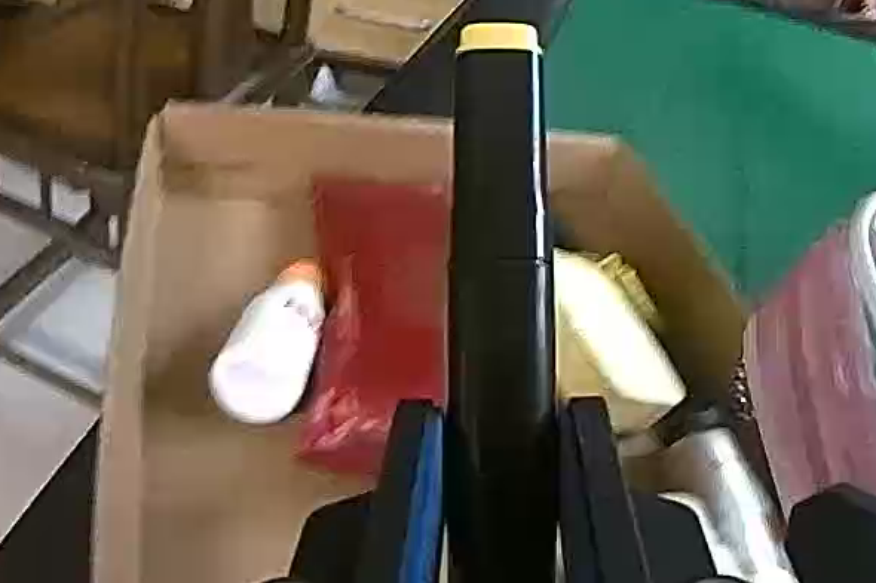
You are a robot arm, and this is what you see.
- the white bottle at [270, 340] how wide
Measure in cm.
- approximately 2.7 centimeters
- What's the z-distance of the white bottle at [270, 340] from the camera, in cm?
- approximately 25.9 centimeters
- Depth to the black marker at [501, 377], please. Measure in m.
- approximately 0.116 meters
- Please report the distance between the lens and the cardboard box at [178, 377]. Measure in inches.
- approximately 10.9 inches
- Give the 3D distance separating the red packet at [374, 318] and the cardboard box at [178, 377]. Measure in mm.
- approximately 67 millimeters
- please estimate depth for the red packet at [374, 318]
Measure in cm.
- approximately 28.5 centimeters
